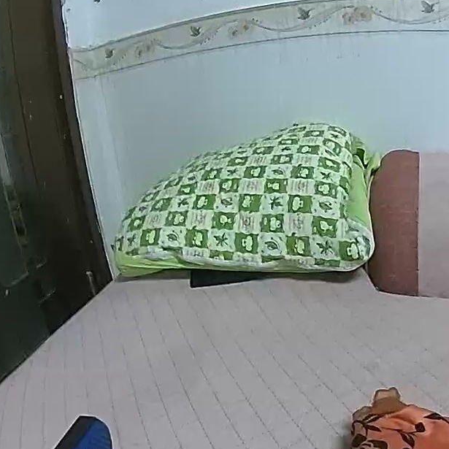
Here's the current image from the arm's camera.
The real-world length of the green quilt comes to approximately 49.0 cm.
